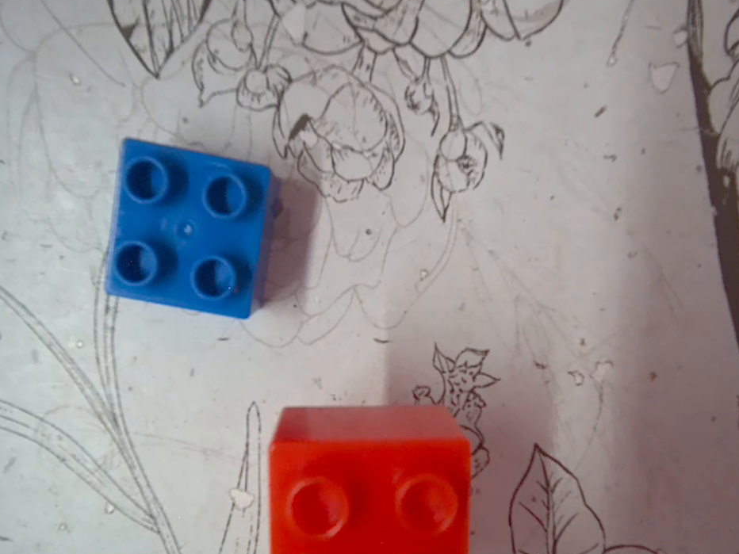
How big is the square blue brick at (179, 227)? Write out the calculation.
Real size ≈ 3.1 cm
Edge pixels: (116, 216), (264, 243)
Apparent size = √((264 − 116)² + (243 − 216)²) = 150 px
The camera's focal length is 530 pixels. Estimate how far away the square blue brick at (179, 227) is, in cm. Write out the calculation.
Distance from the camera = focal length × real size ÷ apparent size = 530 × 3.1 ÷ 150 = 11.0 cm
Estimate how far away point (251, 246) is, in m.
0.116
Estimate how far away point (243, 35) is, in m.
0.128
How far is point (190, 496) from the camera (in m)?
0.140
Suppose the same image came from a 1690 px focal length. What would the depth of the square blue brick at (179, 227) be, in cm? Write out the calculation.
Distance from the camera = focal length × real size ÷ apparent size = 1690 × 3.1 ÷ 150 = 34.9 cm
